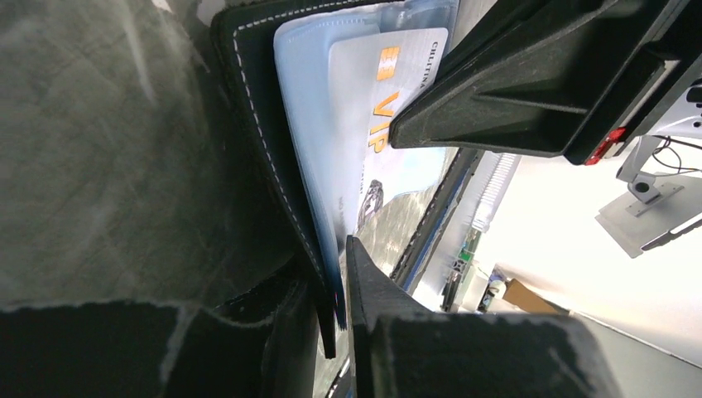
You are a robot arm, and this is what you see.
**Question:** Say whether the arm needs to shift left or right to align with the open card holder @ (257,141).
**Answer:** left

